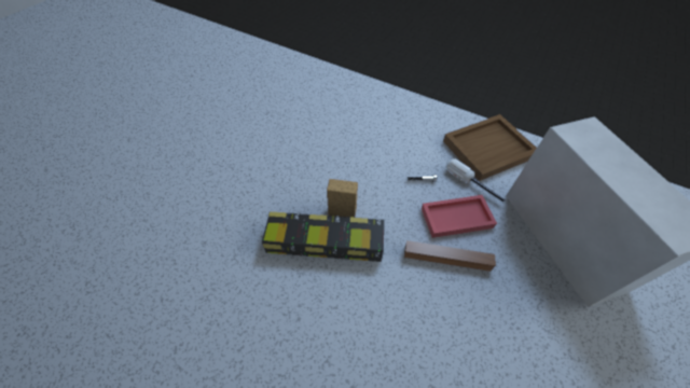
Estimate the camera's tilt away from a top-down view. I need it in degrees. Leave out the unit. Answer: 37
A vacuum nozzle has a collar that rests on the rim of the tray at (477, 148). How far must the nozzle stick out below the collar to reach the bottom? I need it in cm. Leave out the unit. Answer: 0.8
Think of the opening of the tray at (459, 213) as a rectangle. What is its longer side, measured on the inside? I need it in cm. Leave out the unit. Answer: 7.9
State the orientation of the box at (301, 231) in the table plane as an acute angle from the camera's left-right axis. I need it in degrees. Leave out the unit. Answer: 5
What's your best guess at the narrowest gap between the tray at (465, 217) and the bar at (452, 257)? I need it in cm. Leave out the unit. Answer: 2.0
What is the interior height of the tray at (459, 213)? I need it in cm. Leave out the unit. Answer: 0.8
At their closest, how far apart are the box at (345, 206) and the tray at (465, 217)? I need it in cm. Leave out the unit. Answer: 9.3
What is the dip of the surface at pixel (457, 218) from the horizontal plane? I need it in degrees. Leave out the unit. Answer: 0
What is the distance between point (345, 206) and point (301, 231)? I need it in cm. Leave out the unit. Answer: 6.8
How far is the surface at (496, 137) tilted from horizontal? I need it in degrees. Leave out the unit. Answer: 0
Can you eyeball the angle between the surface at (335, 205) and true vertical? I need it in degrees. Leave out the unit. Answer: 0
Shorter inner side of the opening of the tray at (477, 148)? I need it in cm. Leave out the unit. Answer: 7.9
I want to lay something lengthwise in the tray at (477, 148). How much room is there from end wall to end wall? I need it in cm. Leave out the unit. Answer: 9.8
